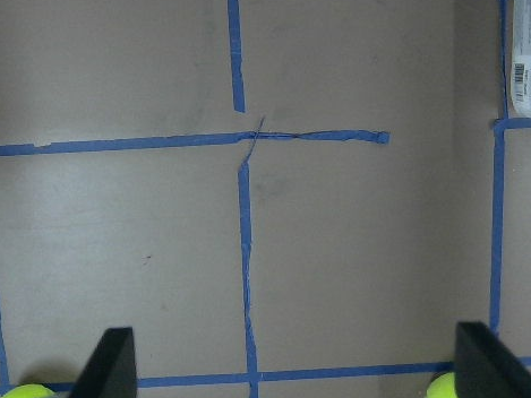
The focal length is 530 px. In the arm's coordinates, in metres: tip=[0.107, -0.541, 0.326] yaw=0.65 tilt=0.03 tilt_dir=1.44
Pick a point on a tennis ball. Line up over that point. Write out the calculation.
Tennis ball: pixel (17, 397)
Spot straight below the gripper: (262, 179)
Gap right in the image ≈ -0.229 m
Gap up in the image ≈ -0.191 m
Image right, in the arm's axes = (cos(yaw), sin(yaw)) = (cos(0.65), sin(0.65)) = (0.796, 0.605)
Image up, in the arm's axes = (-sin(yaw), cos(yaw)) = (-0.605, 0.796)
Move = gap right × image right + gap up × image up = -0.229 × (0.796, 0.605) + (-0.191) × (-0.605, 0.796) = (-0.067, -0.291) m
New position = tip + move = (0.107, -0.541) + (-0.067, -0.291) = (0.040, -0.832) m
Length of the move = √((-0.067)² + (-0.291)²) = 0.299 m
Lined up already (within 0.02 m)? 0.299 ≥ 0.02, so no
